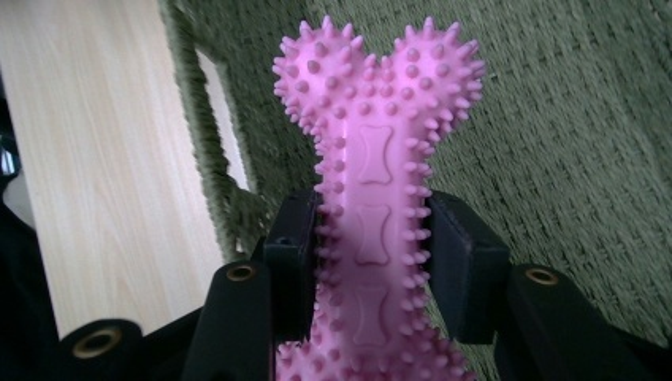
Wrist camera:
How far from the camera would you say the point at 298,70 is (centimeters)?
About 8.0 centimeters.
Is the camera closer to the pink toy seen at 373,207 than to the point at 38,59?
Yes.
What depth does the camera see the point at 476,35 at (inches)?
About 9.4 inches.
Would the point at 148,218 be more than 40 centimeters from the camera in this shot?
No.
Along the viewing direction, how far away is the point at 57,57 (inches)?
About 12.6 inches.
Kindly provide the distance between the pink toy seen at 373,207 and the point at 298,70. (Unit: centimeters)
About 3.6 centimeters.
